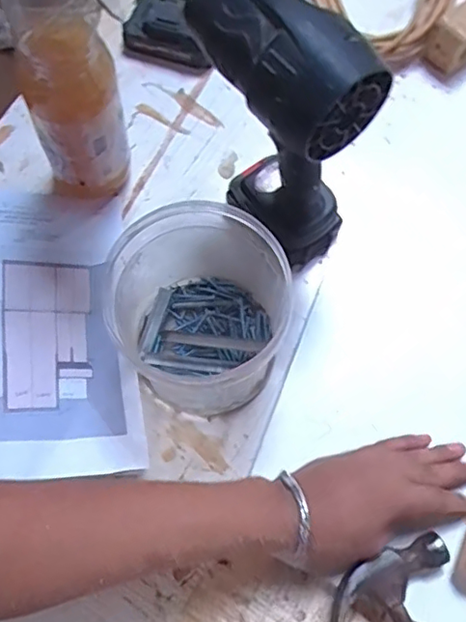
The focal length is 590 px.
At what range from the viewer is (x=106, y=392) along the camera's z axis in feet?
1.732

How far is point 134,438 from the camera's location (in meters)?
0.516

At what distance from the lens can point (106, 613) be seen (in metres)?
0.497

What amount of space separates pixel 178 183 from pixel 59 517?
0.393 m

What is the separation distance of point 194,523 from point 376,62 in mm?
335

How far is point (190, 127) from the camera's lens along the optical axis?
2.213 ft

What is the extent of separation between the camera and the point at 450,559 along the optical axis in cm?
49.4

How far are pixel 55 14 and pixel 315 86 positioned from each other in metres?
0.184

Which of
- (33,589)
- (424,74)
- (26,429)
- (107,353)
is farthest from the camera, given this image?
(424,74)

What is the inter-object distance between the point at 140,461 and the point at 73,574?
139mm

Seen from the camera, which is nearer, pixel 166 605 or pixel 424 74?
pixel 166 605

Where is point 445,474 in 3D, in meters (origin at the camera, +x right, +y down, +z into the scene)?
(0.174, 0.134, 0.503)

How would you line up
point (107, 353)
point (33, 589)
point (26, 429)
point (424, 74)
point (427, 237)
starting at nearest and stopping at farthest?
point (33, 589), point (26, 429), point (107, 353), point (427, 237), point (424, 74)

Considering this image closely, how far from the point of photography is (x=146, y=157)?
65.4cm

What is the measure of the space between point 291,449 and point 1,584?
27.4 cm

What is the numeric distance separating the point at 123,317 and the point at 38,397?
111mm

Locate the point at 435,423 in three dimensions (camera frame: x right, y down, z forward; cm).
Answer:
(18.4, 10.2, 55.7)

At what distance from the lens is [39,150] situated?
667 millimetres

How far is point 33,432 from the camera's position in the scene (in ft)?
1.592

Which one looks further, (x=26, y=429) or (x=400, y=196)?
(x=400, y=196)

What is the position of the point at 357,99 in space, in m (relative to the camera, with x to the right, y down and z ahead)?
(0.082, -0.140, 0.395)

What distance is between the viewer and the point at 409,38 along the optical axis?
675 millimetres

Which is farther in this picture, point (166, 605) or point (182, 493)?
point (166, 605)
